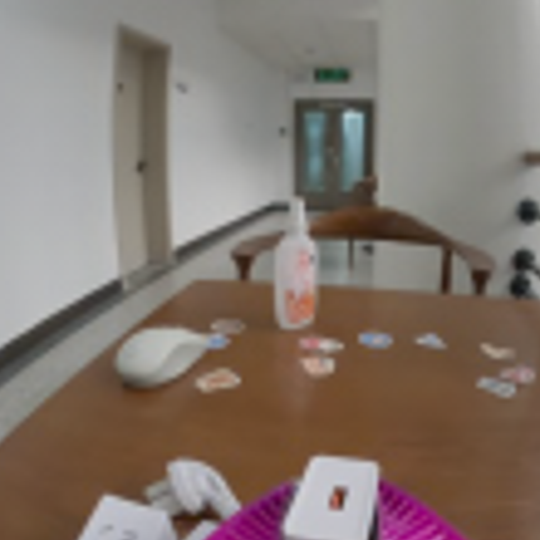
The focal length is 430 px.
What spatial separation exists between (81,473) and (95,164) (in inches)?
115.52

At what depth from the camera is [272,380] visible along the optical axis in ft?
1.29

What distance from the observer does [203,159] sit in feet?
15.48

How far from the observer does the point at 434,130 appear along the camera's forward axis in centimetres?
148.8

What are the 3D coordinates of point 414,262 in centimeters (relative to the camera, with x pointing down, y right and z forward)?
(-3.9, 59.9, 172.2)

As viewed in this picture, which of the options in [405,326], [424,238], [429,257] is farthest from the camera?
[429,257]

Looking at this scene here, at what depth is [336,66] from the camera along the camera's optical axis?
7.02m

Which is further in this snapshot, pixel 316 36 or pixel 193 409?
pixel 316 36

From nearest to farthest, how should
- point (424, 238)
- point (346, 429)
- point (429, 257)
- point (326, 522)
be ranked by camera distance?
point (326, 522)
point (346, 429)
point (424, 238)
point (429, 257)

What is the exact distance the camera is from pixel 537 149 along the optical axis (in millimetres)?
1342

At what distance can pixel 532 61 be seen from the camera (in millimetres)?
1281

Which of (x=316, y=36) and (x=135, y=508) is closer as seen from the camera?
(x=135, y=508)

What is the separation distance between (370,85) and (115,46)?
5.27 m

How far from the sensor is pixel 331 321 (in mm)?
530

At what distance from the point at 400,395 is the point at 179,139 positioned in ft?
13.59

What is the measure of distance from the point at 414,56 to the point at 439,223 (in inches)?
26.98

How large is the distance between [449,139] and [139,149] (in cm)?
303.7

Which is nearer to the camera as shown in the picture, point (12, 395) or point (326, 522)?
point (326, 522)

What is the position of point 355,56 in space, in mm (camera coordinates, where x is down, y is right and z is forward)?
(-3570, 1303, 6381)

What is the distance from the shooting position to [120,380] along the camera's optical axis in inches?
15.69

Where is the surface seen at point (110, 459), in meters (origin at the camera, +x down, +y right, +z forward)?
(0.136, -0.123, 0.283)

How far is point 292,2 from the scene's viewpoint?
4.61 m

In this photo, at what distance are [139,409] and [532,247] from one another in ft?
5.00
